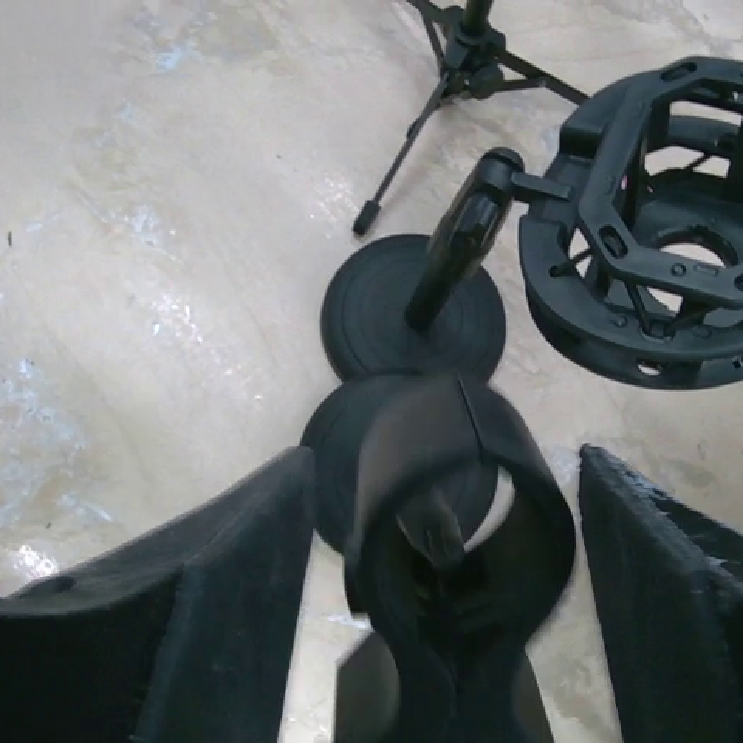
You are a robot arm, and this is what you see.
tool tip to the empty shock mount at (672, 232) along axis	0.119 m.
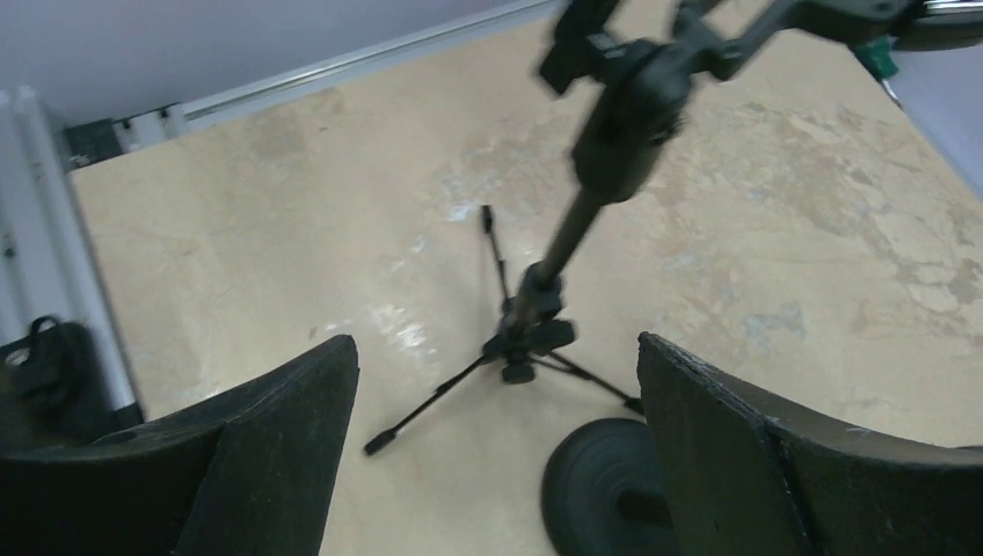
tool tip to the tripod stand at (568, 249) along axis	0.052 m.
